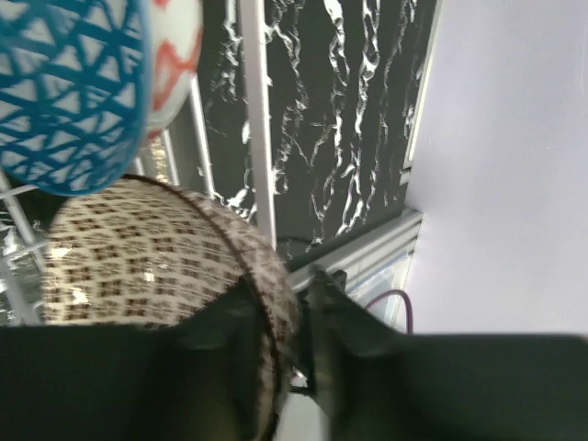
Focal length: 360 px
**Question:** How far does the arm still need to advance before the fingertips are even with the beige-brown patterned bowl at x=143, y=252? Use a full sentence.
**Answer:** Along the tool axis, the beige-brown patterned bowl sits beyond the tool tip by 2.0 cm.

**Question:** Check whether the end effector's approach axis comes within 4 cm of the beige-brown patterned bowl. True or false?
**Answer:** false

